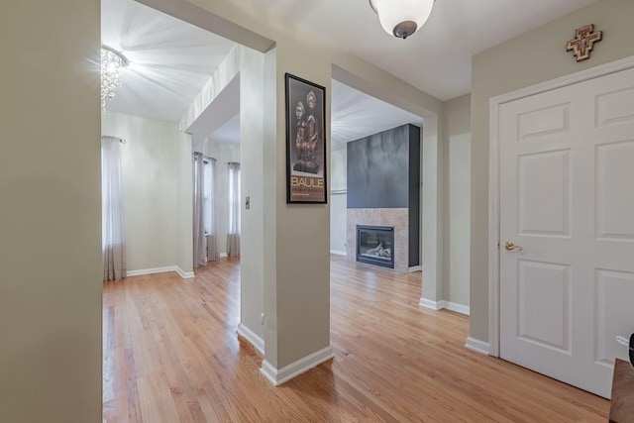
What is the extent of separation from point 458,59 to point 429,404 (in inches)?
108

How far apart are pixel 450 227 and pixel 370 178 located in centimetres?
289

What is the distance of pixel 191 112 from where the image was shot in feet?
13.4

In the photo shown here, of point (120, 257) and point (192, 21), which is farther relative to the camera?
point (120, 257)

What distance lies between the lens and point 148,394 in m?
1.73

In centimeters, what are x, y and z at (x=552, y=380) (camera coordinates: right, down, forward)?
(165, 119, 188)

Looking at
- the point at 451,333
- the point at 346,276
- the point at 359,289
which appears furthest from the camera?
the point at 346,276

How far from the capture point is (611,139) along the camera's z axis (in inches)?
66.0

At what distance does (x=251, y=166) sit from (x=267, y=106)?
0.62 meters

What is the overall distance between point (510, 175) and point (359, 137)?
4.26 m

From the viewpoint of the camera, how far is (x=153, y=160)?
4965 mm

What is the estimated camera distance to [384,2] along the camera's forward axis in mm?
1203

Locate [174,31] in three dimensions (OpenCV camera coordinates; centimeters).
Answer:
(-122, -155, 230)

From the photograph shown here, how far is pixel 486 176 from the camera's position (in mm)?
2260

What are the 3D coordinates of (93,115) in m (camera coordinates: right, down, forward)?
(-0.94, -0.41, 1.13)

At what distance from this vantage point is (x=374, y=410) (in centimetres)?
159

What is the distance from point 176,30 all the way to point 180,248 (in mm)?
3708

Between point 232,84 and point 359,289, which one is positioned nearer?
point 232,84

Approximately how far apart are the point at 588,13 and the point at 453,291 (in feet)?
8.94

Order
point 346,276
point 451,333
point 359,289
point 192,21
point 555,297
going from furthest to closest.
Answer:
point 346,276 → point 359,289 → point 451,333 → point 555,297 → point 192,21

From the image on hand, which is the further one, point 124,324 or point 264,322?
point 124,324

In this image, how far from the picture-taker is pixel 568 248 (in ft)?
6.08

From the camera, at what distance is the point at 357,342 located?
243 centimetres
